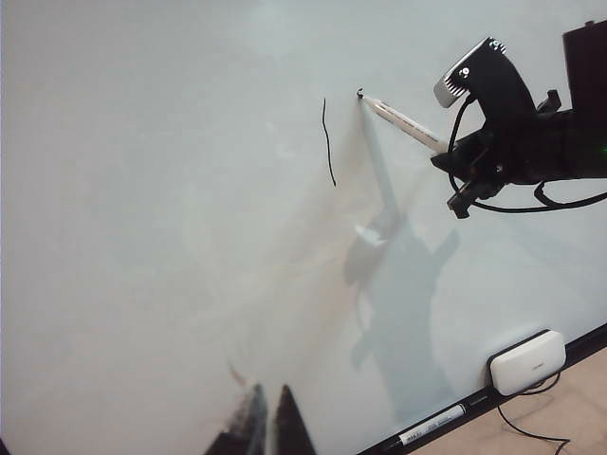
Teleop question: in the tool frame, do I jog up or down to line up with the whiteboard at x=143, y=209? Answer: In gripper coordinates, pointing straight at the whiteboard at x=143, y=209 requires the gripper to move down.
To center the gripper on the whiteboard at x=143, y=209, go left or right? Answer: For alignment with the whiteboard at x=143, y=209, the direction of travel is left.
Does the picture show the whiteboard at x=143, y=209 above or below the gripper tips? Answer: In the picture, the whiteboard at x=143, y=209 is above the gripper tips.
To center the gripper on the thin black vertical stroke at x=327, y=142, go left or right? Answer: For alignment with the thin black vertical stroke at x=327, y=142, the direction of travel is right.
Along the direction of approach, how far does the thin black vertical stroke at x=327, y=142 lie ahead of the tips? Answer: Along the tool axis, the thin black vertical stroke at x=327, y=142 sits beyond the tool tip by 431 millimeters.
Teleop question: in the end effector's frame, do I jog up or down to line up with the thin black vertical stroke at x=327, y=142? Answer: In the gripper's frame, the vertical direction toward the thin black vertical stroke at x=327, y=142 is down.
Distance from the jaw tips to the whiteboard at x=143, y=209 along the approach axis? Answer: The approach-axis offset between the TCP and the whiteboard at x=143, y=209 is 346 millimeters.
